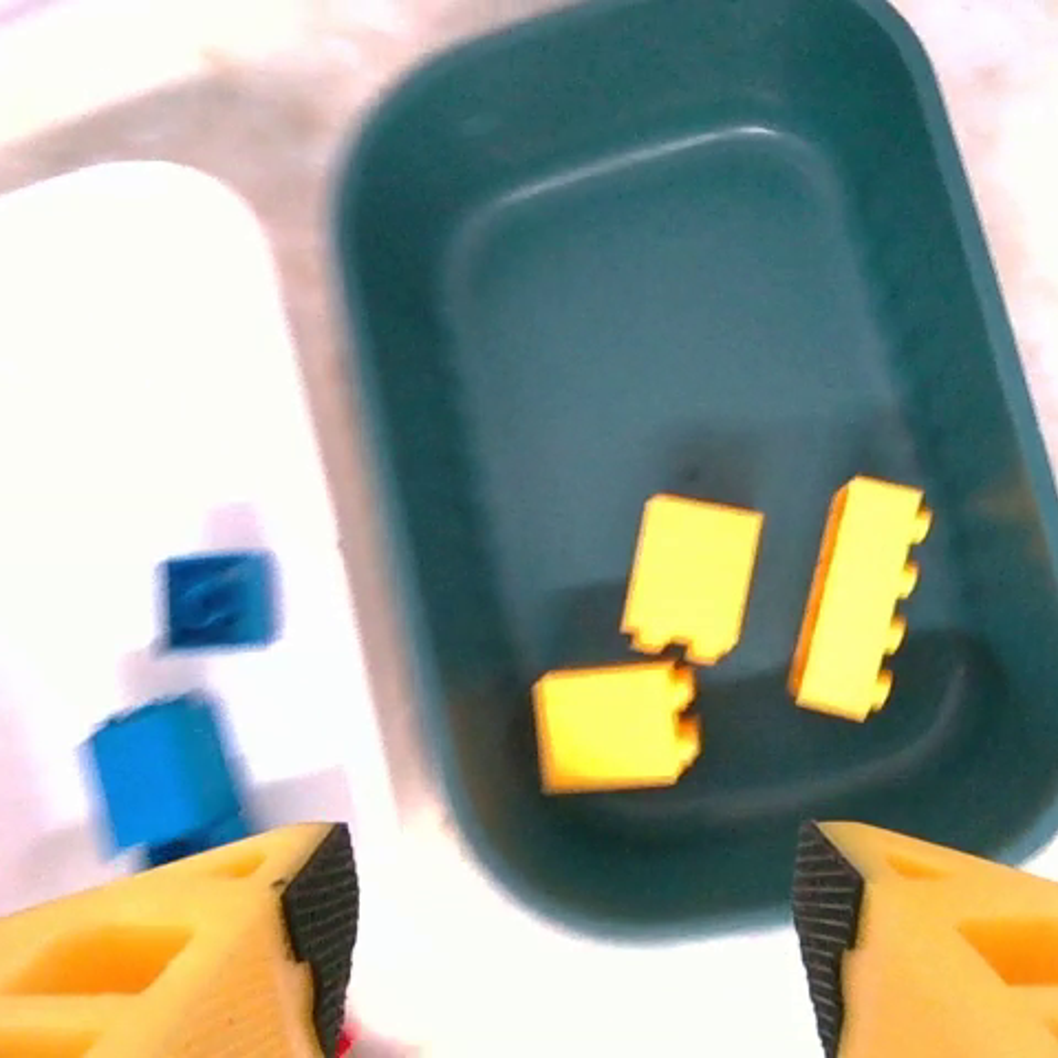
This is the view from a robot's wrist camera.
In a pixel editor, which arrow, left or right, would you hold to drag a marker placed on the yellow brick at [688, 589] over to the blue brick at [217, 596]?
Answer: Left
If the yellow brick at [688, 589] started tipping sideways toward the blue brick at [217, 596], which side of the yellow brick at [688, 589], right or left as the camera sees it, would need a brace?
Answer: Left
